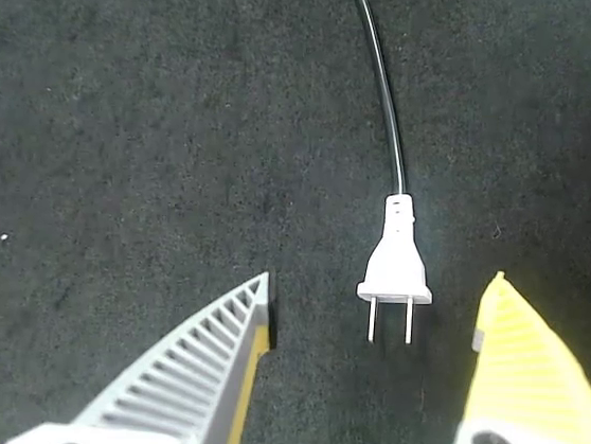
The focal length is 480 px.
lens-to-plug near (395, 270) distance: 17 cm
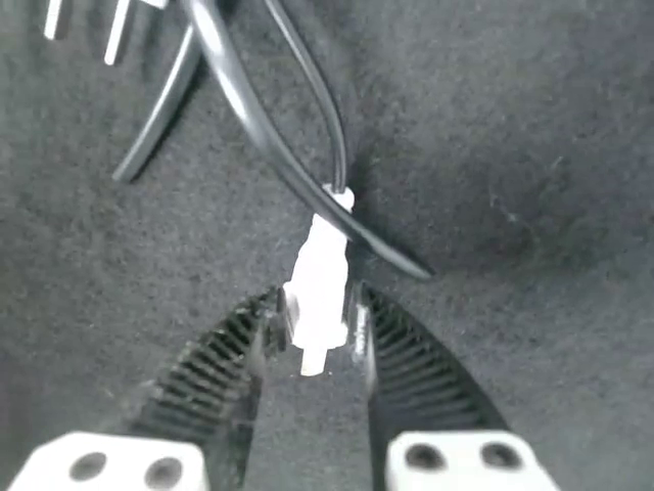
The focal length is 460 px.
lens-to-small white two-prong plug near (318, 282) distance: 12 cm
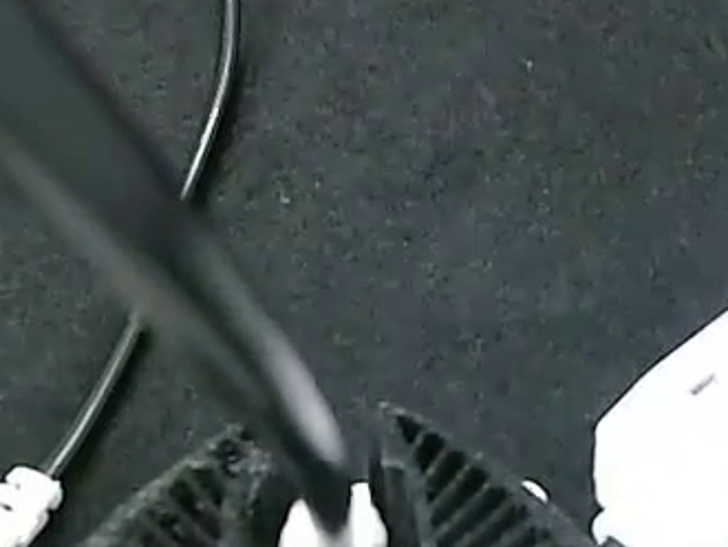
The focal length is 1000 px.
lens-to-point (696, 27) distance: 21 cm
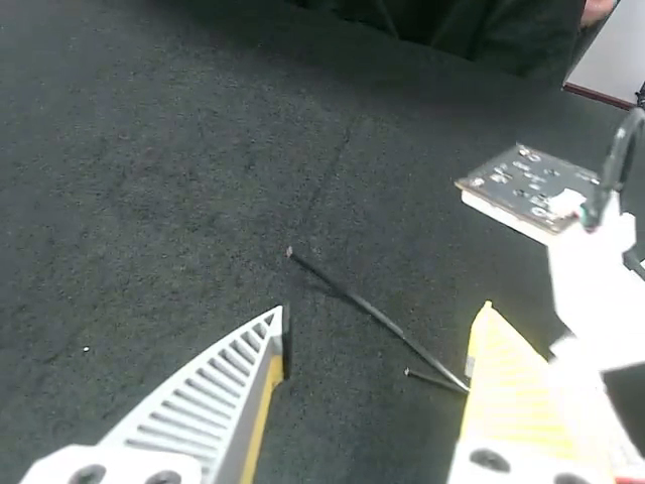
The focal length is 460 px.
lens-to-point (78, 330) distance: 23 cm
